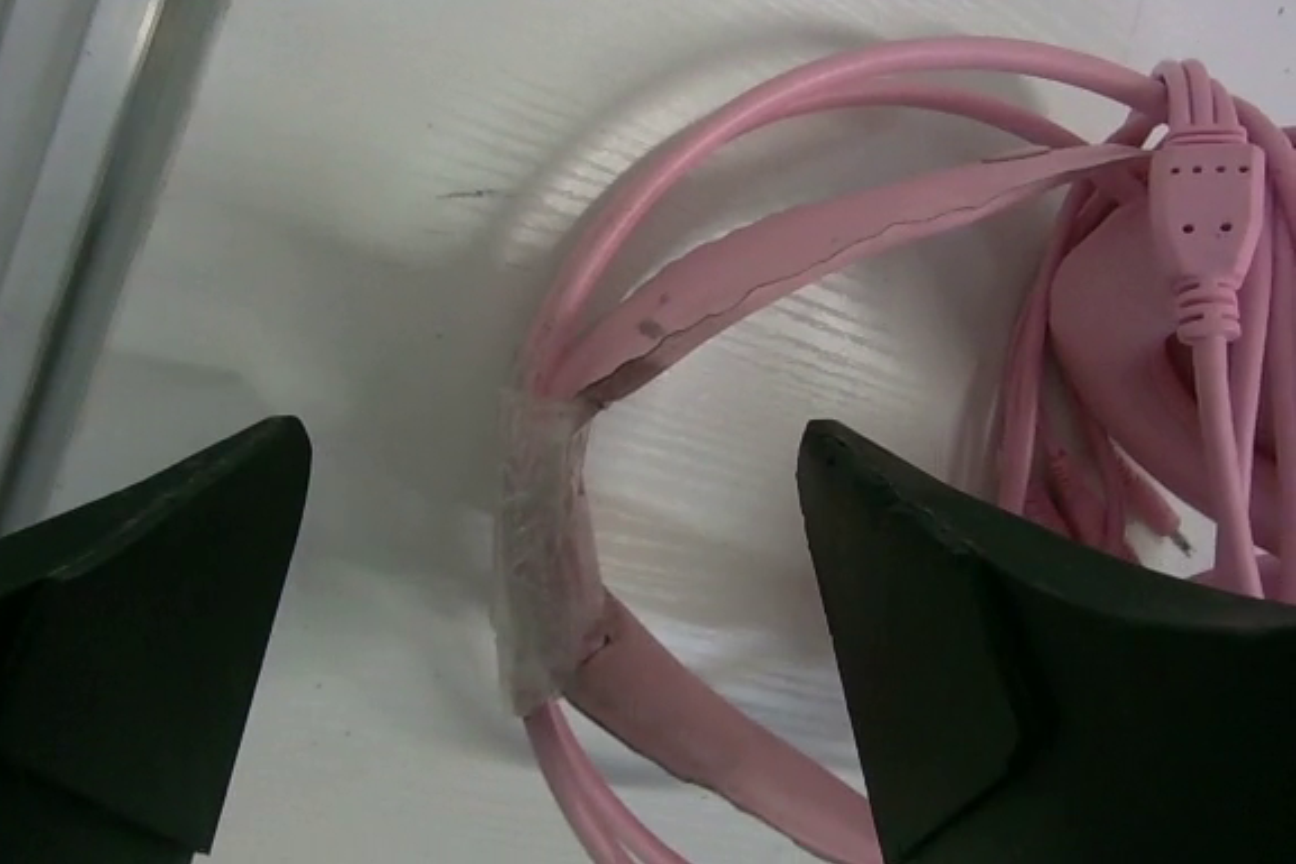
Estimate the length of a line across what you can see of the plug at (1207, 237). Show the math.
Real size ≈ 3.7 cm
Edges: (1207, 133), (1207, 337)
Size in pixels = 337 - 133 = 204 px
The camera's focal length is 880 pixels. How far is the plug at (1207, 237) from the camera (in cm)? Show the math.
Depth = focal length * real size / size in pixels = 880 * 3.7 / 204 = 16.0 cm
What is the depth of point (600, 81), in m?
0.171
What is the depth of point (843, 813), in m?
0.149
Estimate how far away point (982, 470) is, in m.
0.217
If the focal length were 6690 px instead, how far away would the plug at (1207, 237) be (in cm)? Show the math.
Depth = focal length * real size / size in pixels = 6690 * 3.7 / 204 = 121.3 cm
